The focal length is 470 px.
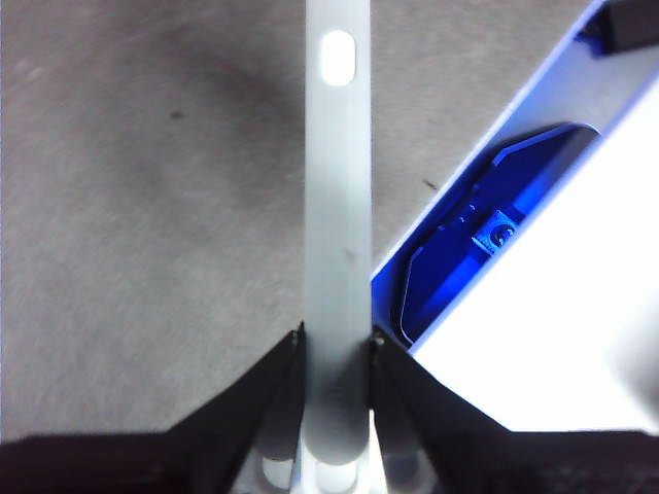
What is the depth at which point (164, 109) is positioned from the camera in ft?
0.93

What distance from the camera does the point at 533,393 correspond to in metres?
0.27

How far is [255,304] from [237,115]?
11.4 cm

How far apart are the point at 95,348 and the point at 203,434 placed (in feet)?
0.90

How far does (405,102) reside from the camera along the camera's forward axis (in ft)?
0.89

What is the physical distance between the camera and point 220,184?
0.28 metres

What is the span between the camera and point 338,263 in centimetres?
11.7

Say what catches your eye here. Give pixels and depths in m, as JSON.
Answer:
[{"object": "grey handle", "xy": [339, 207], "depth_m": 0.116}]

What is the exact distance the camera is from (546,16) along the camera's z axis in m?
0.26

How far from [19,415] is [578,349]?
13.67 inches

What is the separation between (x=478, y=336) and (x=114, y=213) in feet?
0.76

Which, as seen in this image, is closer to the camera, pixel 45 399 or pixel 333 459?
pixel 333 459

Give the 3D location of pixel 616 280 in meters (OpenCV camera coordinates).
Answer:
(0.156, 0.018, 0.263)

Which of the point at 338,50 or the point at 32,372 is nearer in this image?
the point at 338,50

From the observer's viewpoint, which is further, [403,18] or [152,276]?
[152,276]

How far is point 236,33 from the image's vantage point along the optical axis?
27.8cm

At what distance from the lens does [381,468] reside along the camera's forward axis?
124 mm

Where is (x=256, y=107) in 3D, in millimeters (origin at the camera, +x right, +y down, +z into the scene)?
(-48, -84, 280)
